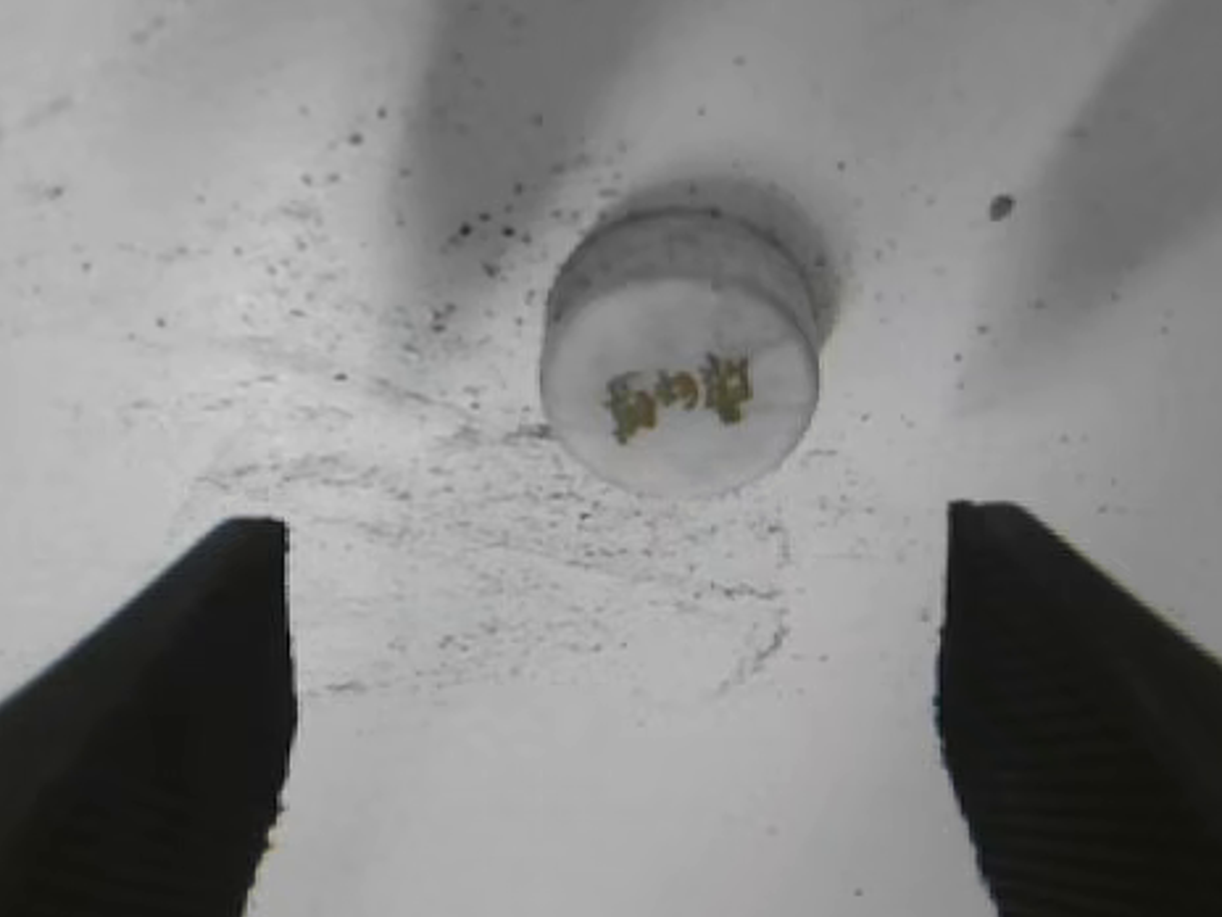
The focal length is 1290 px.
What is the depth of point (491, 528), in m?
0.16
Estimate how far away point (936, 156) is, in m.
0.13
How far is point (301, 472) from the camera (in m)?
0.15
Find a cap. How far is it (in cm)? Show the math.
Pixel: (680, 349)
Edge pixels: (670, 496), (694, 207)
Size in pixels = sqrt((694 - 670)**2 + (496 - 207)**2) = 290 px
Real size ~ 3.1 cm
Depth = focal length * real size / size in pixels = 1290 * 3.1 / 290 = 13.8 cm
